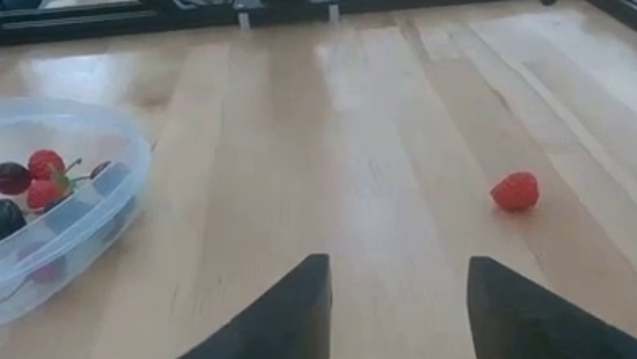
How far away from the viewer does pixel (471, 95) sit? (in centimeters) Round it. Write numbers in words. forty-six centimetres
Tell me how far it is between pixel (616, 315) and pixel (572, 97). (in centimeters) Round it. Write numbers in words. twenty-four centimetres
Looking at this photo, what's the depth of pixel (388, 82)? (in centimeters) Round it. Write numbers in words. fifty centimetres
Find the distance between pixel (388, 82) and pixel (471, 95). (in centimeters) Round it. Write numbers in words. eight centimetres
